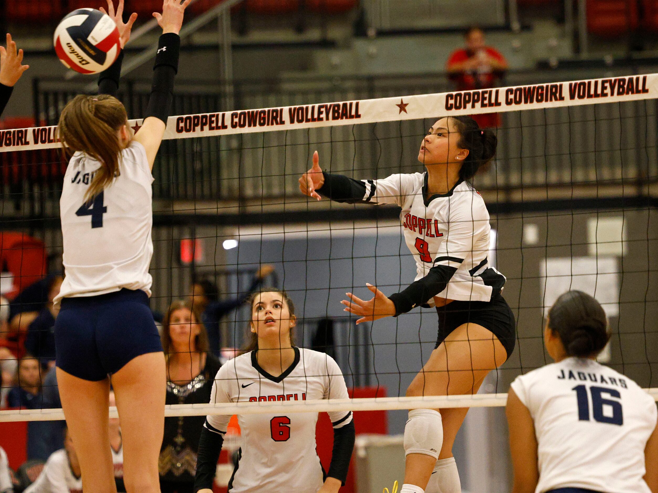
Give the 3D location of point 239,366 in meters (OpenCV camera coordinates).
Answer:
(-0.52, 0.70, 8.99)

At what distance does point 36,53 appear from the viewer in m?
22.3

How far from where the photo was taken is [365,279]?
2156 cm

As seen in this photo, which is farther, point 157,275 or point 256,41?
point 256,41

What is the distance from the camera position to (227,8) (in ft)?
73.7

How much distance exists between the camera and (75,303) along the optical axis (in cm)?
588

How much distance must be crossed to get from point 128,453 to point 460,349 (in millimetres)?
2337

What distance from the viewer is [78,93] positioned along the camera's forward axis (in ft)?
64.3

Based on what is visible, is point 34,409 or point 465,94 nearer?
point 465,94

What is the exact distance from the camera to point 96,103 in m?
6.04

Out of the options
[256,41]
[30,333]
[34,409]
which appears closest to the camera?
[34,409]

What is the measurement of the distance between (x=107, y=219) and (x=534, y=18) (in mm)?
19621

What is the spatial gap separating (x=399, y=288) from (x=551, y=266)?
9731 mm

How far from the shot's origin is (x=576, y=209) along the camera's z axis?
60.3 ft

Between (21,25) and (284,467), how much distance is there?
17.2 metres

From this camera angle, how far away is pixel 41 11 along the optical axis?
79.4 feet

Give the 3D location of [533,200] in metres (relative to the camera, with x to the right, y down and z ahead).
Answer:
(2.49, -0.56, 18.75)

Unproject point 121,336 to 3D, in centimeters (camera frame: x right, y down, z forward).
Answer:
(-77, 33, 569)

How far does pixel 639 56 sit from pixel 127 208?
16495 mm

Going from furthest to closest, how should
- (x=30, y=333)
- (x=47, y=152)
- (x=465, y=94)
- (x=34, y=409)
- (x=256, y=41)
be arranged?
(x=256, y=41), (x=47, y=152), (x=30, y=333), (x=34, y=409), (x=465, y=94)

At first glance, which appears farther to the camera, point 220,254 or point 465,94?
point 220,254

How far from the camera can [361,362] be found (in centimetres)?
2086

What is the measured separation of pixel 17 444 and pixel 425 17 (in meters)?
12.8
